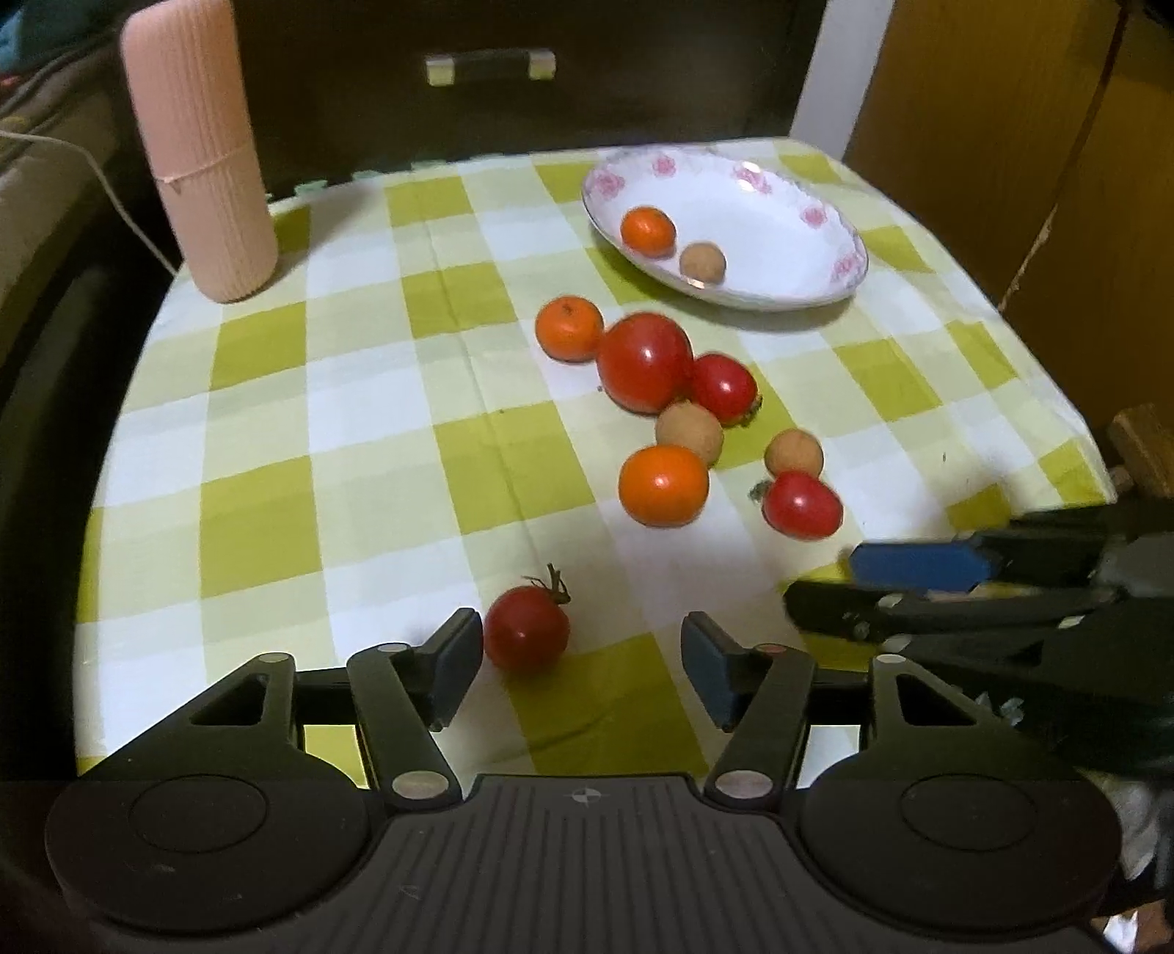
Operator: How many centimeters is the pink ribbed cylinder from the camera along each axis? The axes are x right, y down, z forward; give signed x, y, z.
Robot: (-18.4, -16.2, 18.5)
